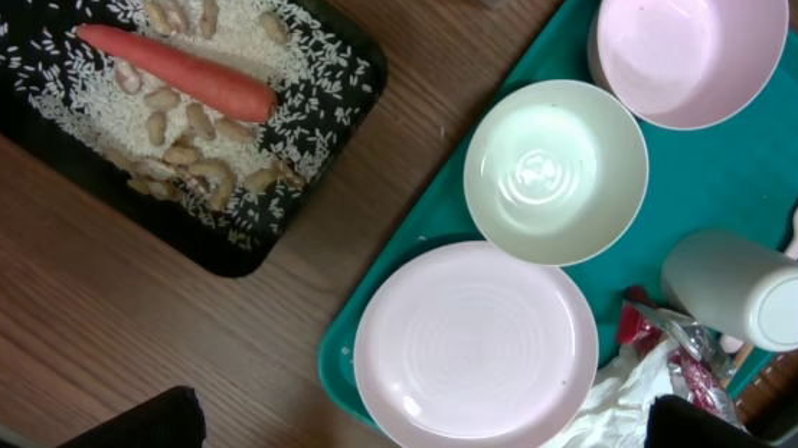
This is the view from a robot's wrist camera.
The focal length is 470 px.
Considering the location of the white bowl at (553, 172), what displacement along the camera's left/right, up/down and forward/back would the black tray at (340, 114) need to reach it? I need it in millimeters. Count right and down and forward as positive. (+153, +40, +7)
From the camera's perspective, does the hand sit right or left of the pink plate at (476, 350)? left
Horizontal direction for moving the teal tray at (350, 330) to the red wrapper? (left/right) right
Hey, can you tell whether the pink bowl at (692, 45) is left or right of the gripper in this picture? right
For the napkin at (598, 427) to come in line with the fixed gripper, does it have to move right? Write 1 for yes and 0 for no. 0
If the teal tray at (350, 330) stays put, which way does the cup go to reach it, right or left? left
